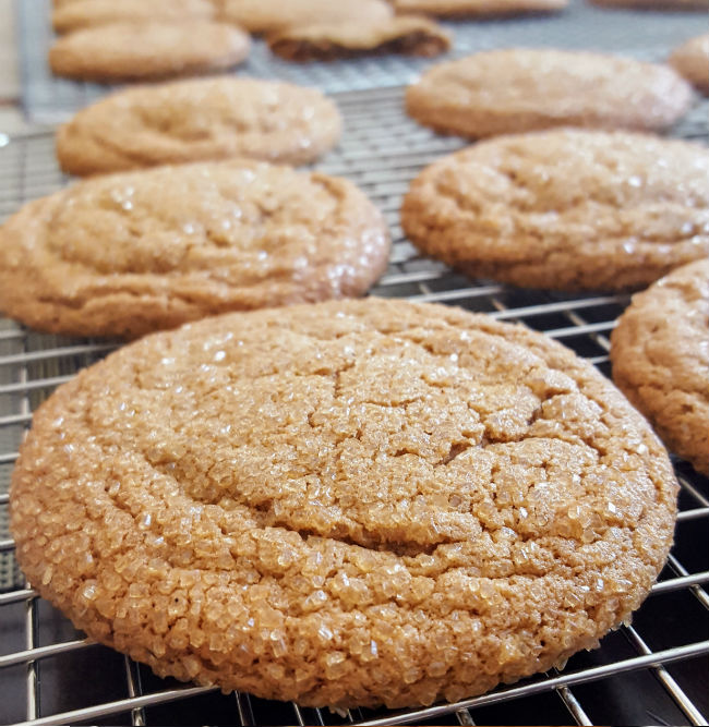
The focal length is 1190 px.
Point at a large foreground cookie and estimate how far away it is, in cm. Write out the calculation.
Location: (344, 506)
Edges: (11, 500), (671, 506)
Size in the image = √((671 − 11)² + (506 − 500)²) = 660 px
True size ≈ 9.7 cm
Distance = focal length × true size / size in the image = 1190 × 9.7 / 660 = 17.5 cm
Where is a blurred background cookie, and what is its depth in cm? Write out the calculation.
Location: (545, 93)
Edges: (406, 95), (692, 93)
Size in the image = √((692 − 406)² + (95 − 93)²) = 286 px
True size ≈ 6.9 cm
Distance = focal length × true size / size in the image = 1190 × 6.9 / 286 = 28.7 cm
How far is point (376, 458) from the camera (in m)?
0.177
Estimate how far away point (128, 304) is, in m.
0.218
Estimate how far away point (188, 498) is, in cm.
17.7
